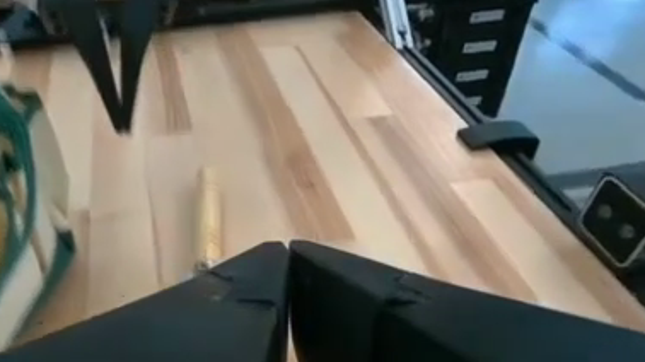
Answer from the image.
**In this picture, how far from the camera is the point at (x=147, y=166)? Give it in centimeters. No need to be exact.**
Close to 43 cm.

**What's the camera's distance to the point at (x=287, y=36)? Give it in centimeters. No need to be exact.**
About 62 cm from the camera.

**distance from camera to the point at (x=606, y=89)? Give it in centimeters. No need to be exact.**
Its depth is about 230 cm.

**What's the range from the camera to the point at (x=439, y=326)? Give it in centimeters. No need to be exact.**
Its depth is about 6 cm.

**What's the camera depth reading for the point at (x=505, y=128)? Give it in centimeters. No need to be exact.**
48 cm from the camera.

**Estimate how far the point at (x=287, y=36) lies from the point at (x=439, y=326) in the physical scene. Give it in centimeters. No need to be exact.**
About 60 cm, straight-line.

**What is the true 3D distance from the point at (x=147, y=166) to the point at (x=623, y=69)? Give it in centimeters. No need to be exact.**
I get 244 cm.

